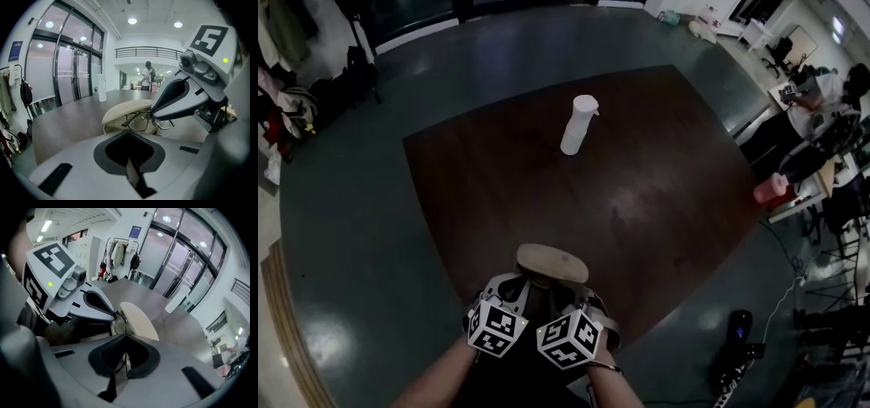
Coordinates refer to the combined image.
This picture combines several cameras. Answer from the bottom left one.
- depth of the point at (x=103, y=316)
I need it in meters.
- 0.12 metres
- Compute the depth of the point at (x=111, y=264) in camera coordinates. I need it in meters.
- 1.65 metres
- Which has the lower depth value, the point at (x=153, y=254) or the point at (x=95, y=256)?
- The point at (x=153, y=254)
